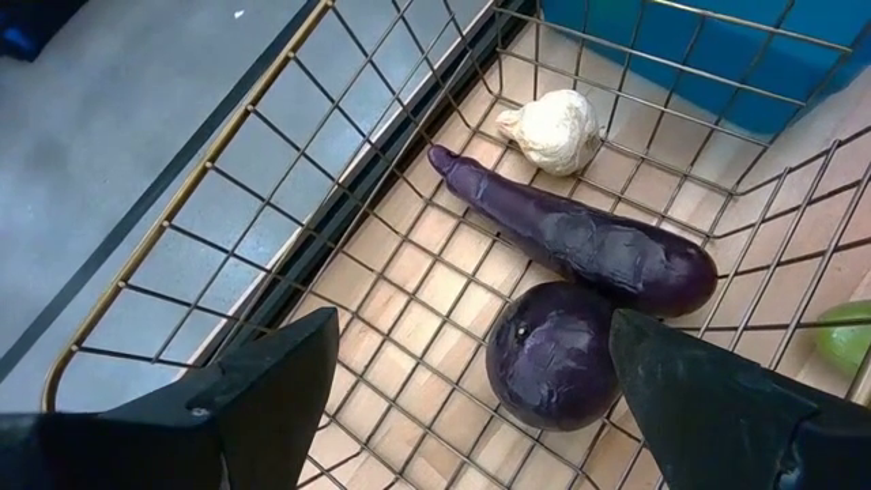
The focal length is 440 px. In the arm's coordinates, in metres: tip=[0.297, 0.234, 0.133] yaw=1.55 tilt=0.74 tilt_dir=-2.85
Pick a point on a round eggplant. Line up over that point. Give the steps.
Round eggplant: pixel (551, 355)
Going straight down, the gripper lands at: (519, 361)
Offset right in the picture ≈ 0.014 m
Offset up in the picture ≈ 0.002 m
Picture right, in the arm's axes = (cos(yaw), sin(yaw)) = (cos(1.55), sin(1.55)) = (0.021, 1.000)
Picture up, in the arm's axes = (-sin(yaw), cos(yaw)) = (-1.000, 0.021)
Move = offset right × picture right + offset up × picture up = 0.014 × (0.021, 1.000) + 0.002 × (-1.000, 0.021) = (-0.002, 0.014) m
Target = tip + move = (0.297, 0.234) + (-0.002, 0.014) = (0.295, 0.248) m
Distance to move = √((-0.002)² + 0.014²) = 0.014 m
Lined up to begin with (within 0.02 m)? 0.014 < 0.02, so yes
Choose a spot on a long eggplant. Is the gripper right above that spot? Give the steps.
Long eggplant: pixel (585, 237)
Going straight down, the gripper lands at: (519, 361)
Offset right in the picture ≈ 0.034 m
Offset up in the picture ≈ 0.059 m
Picture right, in the arm's axes = (cos(yaw), sin(yaw)) = (cos(1.55), sin(1.55)) = (0.021, 1.000)
Picture up, in the arm's axes = (-sin(yaw), cos(yaw)) = (-1.000, 0.021)
Move = offset right × picture right + offset up × picture up = 0.034 × (0.021, 1.000) + 0.059 × (-1.000, 0.021) = (-0.058, 0.035) m
Target = tip + move = (0.297, 0.234) + (-0.058, 0.035) = (0.239, 0.269) m
Distance to move = √((-0.058)² + 0.035²) = 0.068 m
Lined up (within 0.02 m)? 0.068 ≥ 0.02, so no
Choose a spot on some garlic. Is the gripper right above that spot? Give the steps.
Garlic: pixel (557, 129)
Going straight down, the gripper lands at: (519, 361)
Offset right in the picture ≈ 0.026 m
Offset up in the picture ≈ 0.121 m
Picture right, in the arm's axes = (cos(yaw), sin(yaw)) = (cos(1.55), sin(1.55)) = (0.021, 1.000)
Picture up, in the arm's axes = (-sin(yaw), cos(yaw)) = (-1.000, 0.021)
Move = offset right × picture right + offset up × picture up = 0.026 × (0.021, 1.000) + 0.121 × (-1.000, 0.021) = (-0.120, 0.029) m
Target = tip + move = (0.297, 0.234) + (-0.120, 0.029) = (0.177, 0.263) m
Distance to move = √((-0.120)² + 0.029²) = 0.123 m
Lined up (within 0.02 m)? 0.123 ≥ 0.02, so no
